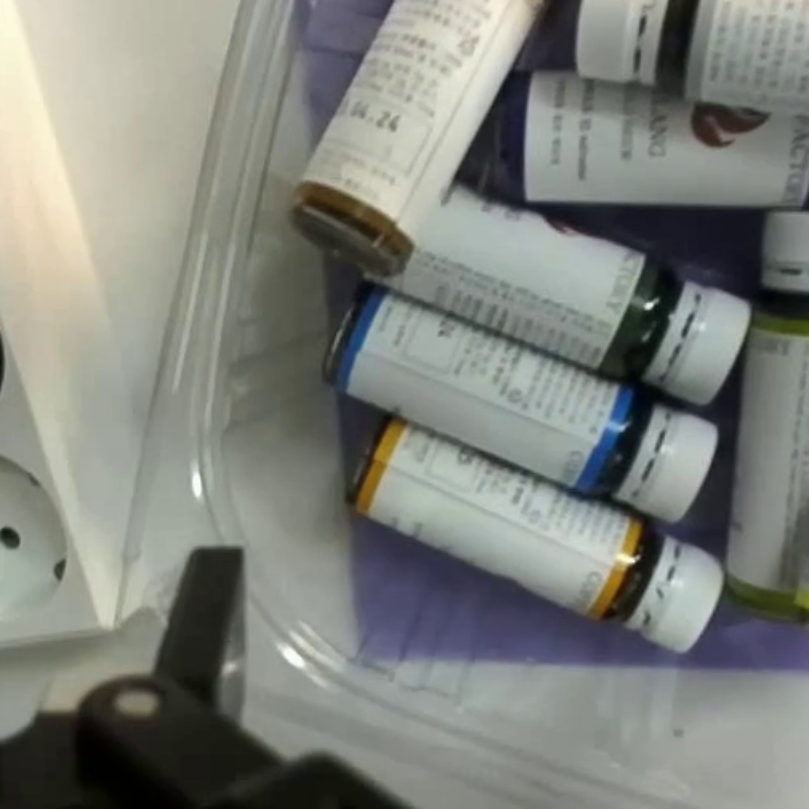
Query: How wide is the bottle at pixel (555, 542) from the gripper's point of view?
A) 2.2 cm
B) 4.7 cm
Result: A
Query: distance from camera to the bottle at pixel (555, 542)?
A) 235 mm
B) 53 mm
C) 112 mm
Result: A
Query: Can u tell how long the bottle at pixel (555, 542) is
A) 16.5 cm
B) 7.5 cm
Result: B
